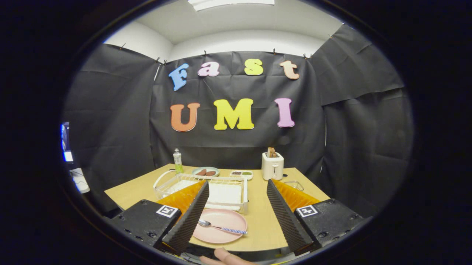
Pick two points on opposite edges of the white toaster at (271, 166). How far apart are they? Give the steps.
True size ≈ 13.6 cm
Edges: (261, 166), (283, 166)
Size in the image = 283 − 261 = 22 px
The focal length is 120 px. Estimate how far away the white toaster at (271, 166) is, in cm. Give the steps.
Depth = focal length × true size ÷ size in the image = 120 × 13.6 ÷ 22 = 74.2 cm
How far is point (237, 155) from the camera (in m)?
1.039
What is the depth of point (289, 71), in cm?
101.8
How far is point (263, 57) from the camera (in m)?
1.037
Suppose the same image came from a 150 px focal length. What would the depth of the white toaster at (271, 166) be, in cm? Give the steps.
Depth = focal length × true size ÷ size in the image = 150 × 13.6 ÷ 22 = 92.7 cm
